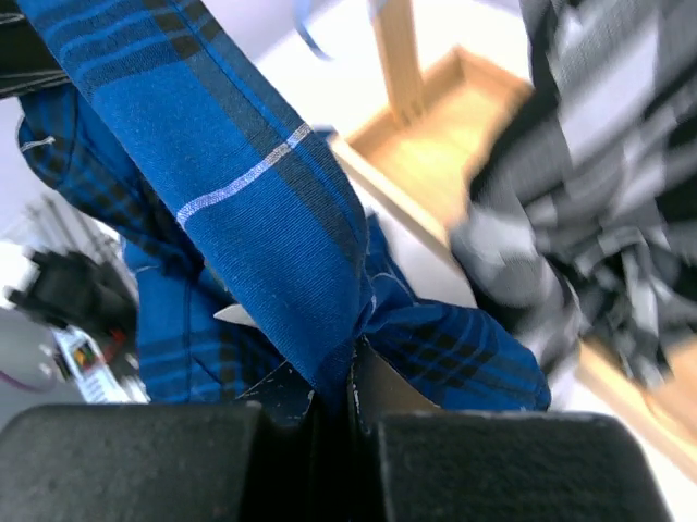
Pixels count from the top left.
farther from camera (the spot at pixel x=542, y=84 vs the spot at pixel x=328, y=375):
the spot at pixel x=542, y=84
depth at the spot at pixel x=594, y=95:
14.7 centimetres
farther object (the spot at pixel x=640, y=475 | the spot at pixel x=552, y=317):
the spot at pixel x=552, y=317
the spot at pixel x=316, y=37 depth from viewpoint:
75.6 centimetres
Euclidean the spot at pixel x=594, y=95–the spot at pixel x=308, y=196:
11.5 centimetres
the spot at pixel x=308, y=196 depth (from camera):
9.7 centimetres
